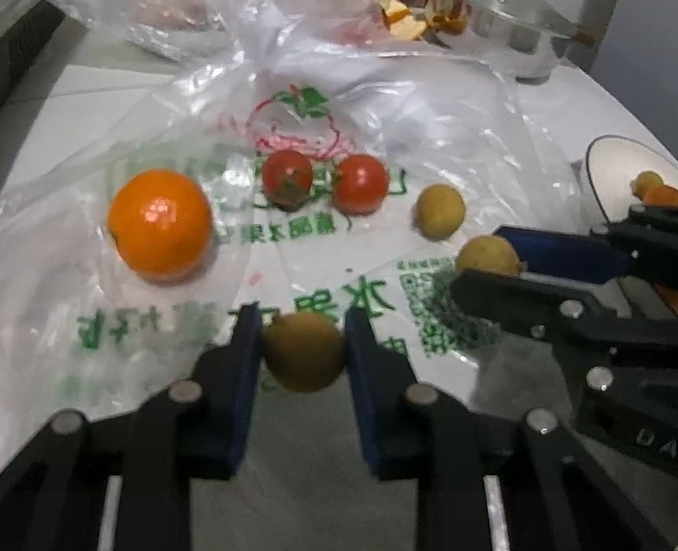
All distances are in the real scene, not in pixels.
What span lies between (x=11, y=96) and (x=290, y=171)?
0.263m

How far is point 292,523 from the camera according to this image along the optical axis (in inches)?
4.46

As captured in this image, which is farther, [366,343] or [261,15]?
[261,15]

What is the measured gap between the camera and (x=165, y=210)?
0.132 m

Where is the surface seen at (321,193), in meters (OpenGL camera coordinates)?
(-0.009, 0.041, -0.198)

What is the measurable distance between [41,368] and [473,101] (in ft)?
0.770

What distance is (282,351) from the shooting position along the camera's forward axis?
11.0 cm

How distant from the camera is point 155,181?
0.442 feet

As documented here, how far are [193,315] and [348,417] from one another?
2.84 inches

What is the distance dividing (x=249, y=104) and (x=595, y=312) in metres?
0.175

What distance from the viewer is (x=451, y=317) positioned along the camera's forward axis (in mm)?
171

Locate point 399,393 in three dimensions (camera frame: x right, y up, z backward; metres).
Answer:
(0.014, -0.026, -0.085)

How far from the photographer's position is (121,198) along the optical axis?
130 mm

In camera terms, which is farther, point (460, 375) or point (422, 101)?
point (422, 101)

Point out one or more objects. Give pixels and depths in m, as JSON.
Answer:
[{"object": "brownish-yellow fruit", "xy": [303, 351], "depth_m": 0.109}]

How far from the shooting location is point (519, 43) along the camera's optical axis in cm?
28.5

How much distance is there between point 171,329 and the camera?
14.6 cm

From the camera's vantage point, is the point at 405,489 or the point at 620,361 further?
the point at 405,489
